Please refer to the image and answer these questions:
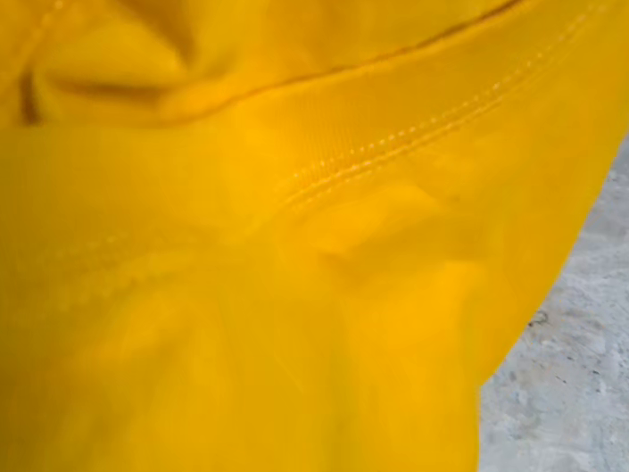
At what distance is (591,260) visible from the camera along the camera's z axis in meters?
0.39

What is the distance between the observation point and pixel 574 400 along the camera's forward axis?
1.196ft

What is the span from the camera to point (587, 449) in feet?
1.17

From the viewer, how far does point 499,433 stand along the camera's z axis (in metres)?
0.36
